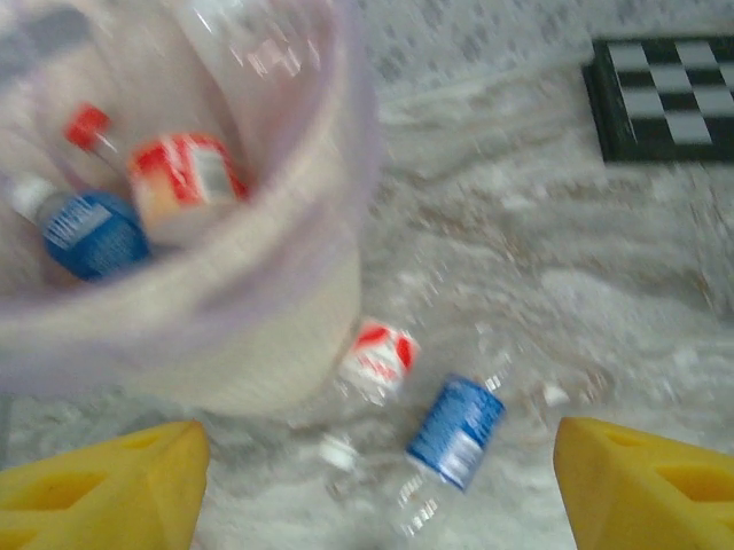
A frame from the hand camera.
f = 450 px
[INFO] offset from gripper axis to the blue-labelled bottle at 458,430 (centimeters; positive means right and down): [+6.4, +19.1]
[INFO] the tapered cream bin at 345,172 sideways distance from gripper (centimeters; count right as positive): -1.5
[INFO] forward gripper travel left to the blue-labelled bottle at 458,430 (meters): 0.199
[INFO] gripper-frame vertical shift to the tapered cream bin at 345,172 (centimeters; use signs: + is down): -2.5
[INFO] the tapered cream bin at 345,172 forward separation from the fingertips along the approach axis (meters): 0.138
